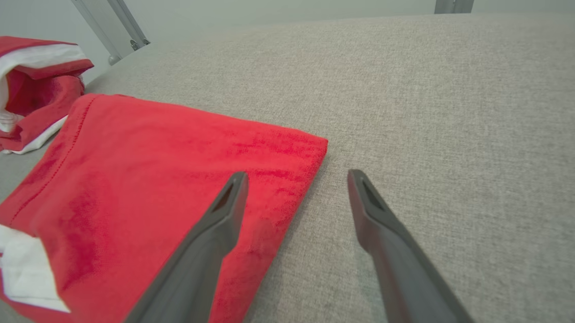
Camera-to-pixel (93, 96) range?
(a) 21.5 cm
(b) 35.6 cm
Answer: a
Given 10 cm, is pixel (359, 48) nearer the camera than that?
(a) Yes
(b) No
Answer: b
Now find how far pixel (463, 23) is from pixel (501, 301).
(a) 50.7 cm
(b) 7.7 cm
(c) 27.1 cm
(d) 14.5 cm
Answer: c
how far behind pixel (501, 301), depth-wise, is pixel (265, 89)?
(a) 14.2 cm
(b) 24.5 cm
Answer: a
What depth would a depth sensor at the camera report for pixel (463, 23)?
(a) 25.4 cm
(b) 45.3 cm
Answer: a
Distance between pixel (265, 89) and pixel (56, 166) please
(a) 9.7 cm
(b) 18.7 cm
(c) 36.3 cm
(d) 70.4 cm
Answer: b
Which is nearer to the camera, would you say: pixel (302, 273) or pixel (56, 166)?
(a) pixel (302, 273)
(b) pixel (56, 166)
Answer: a
